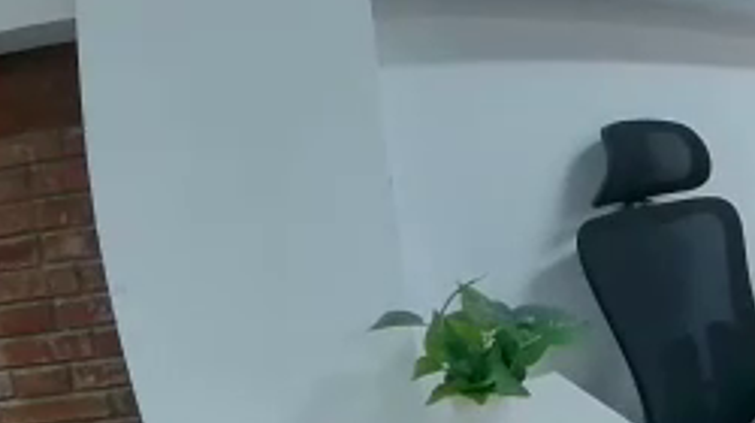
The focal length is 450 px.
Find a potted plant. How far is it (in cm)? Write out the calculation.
Position in the image: (481, 348)
Opposite edges: (416, 370), (562, 312)
Apparent size = sqrt((562 - 416)**2 + (370 - 312)**2) = 157 px
True size ~ 19.5 cm
Distance from the camera = focal length * true size / apparent size = 450 * 19.5 / 157 = 55.9 cm
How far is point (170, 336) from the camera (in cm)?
55.8
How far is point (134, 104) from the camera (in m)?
0.526
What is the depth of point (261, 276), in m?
0.593
